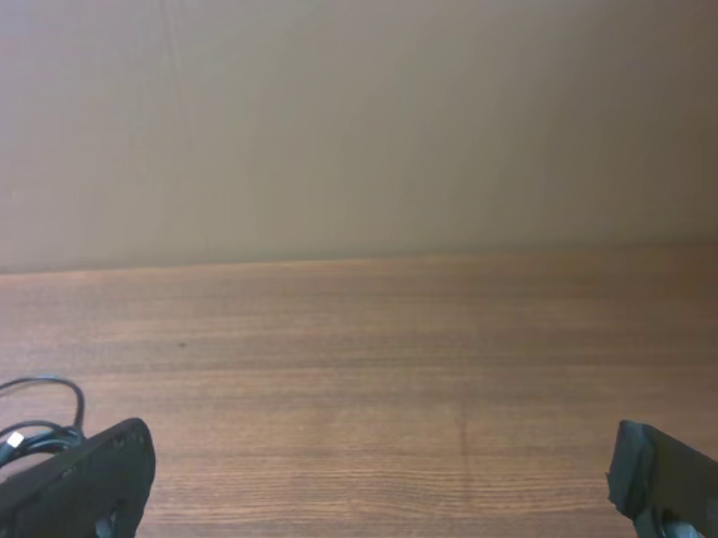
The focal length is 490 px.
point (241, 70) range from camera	557 millimeters
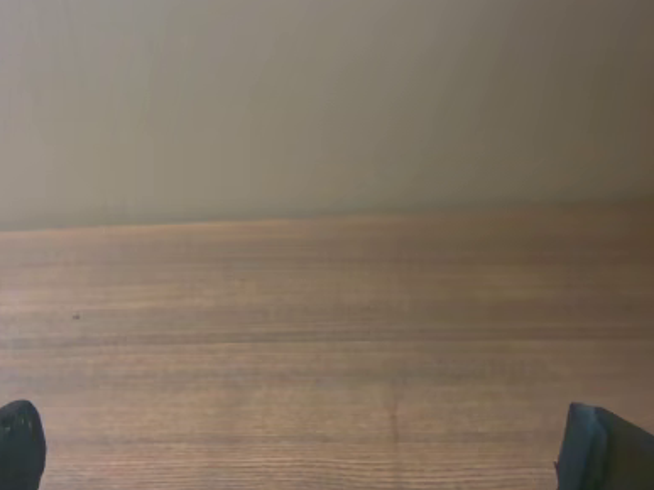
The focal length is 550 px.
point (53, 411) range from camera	362 millimeters
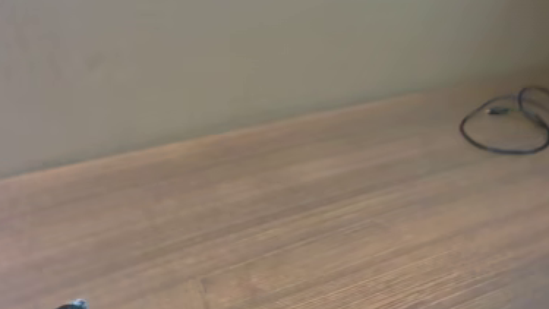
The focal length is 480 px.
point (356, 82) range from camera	707 millimeters
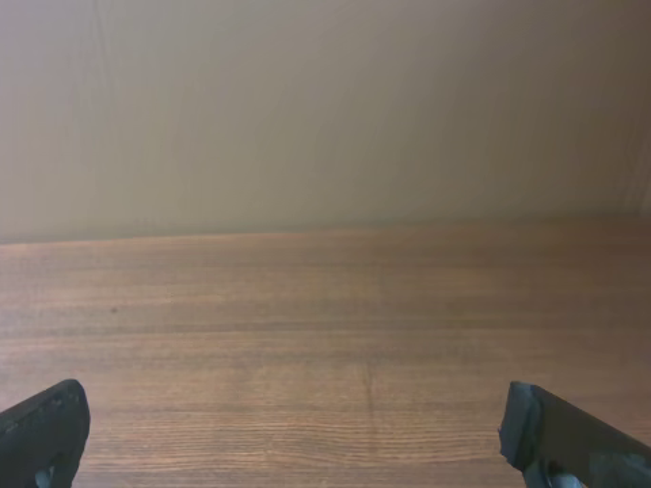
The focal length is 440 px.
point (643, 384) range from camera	351 millimeters
